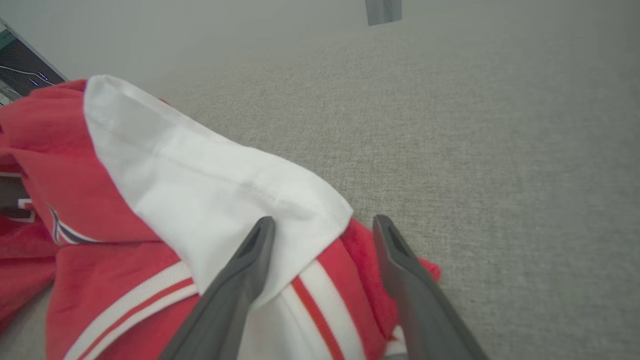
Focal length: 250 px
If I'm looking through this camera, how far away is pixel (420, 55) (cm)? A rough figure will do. 19 centimeters
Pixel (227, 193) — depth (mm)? 119 millimeters
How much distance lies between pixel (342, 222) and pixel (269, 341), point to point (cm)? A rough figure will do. 5 centimeters
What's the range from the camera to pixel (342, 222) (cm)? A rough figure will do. 10 centimeters
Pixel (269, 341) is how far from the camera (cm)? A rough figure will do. 8 centimeters
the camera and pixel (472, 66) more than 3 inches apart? Yes
